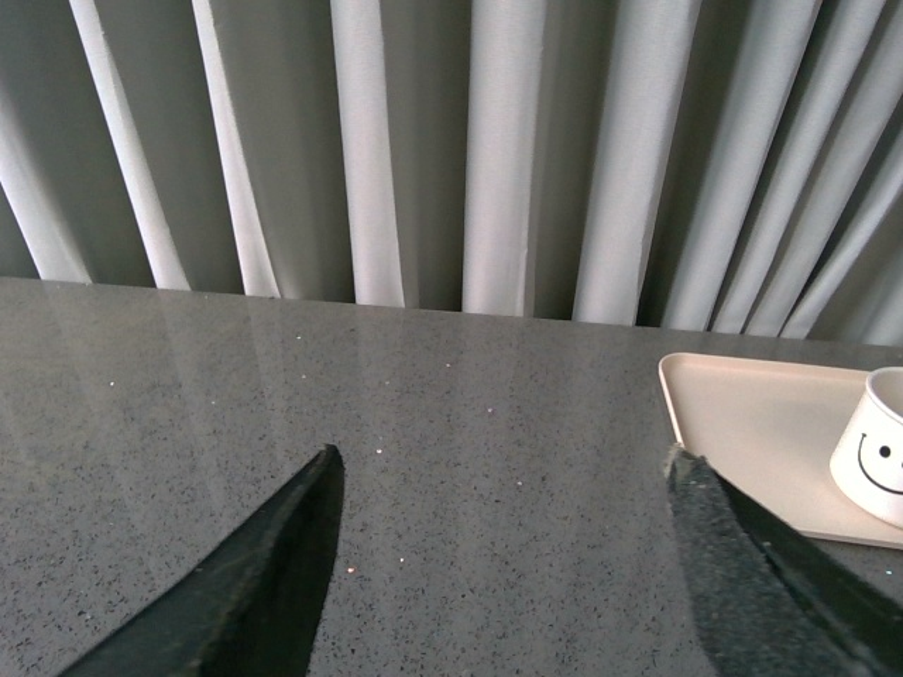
the mug at column 867, row 461 lateral offset relative to the gripper: 11.6 inches right
the mug at column 867, row 461 offset from fingertips along pointing direction: 9.1 inches
